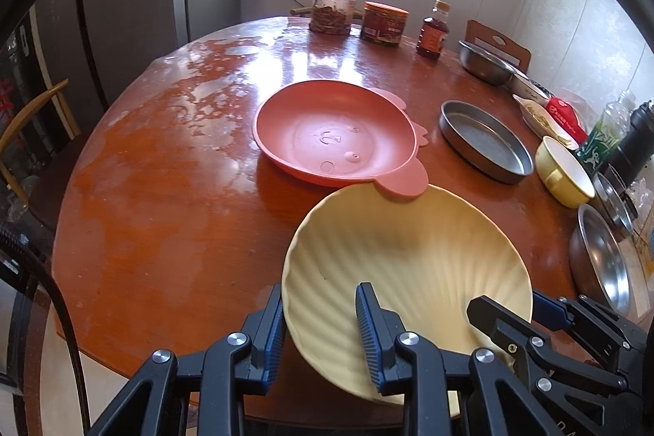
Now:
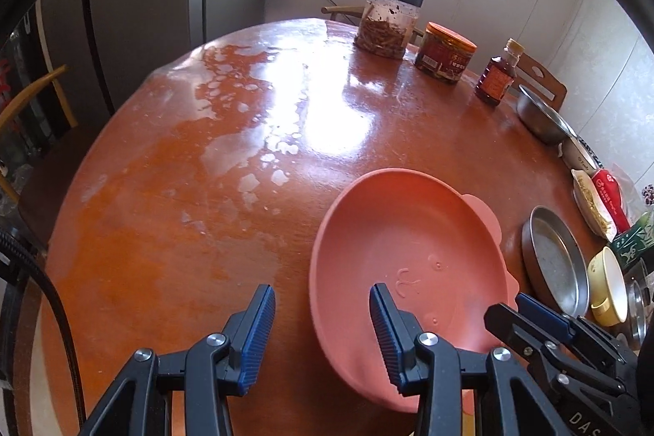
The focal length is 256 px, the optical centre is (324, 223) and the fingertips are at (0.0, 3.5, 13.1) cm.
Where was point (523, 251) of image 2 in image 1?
[447, 137]
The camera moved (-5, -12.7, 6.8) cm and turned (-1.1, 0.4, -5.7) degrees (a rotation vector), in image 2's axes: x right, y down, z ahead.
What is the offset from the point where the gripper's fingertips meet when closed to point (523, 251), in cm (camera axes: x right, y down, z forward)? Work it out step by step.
Match in image 1: (447, 137)
Lens distortion: too large to triangulate
Depth ≈ 19.2 cm
Right of the camera ≈ 19.4 cm
Down from the camera ≈ 2.7 cm
From the fingertips = (right, down, depth) - fingertips = (19.4, 2.7, 19.2) - (0.0, 3.5, 13.1) = (19.4, -0.8, 6.1) cm
Would the fingertips close on that exact spot? no
